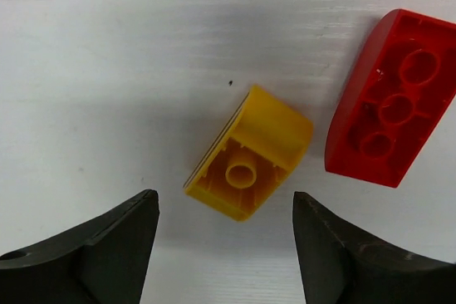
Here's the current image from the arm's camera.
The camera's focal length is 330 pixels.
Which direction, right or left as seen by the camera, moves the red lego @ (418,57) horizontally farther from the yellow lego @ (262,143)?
Right
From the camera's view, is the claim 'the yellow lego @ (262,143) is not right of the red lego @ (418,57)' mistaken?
No
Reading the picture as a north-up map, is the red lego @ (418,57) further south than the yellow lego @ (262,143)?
No
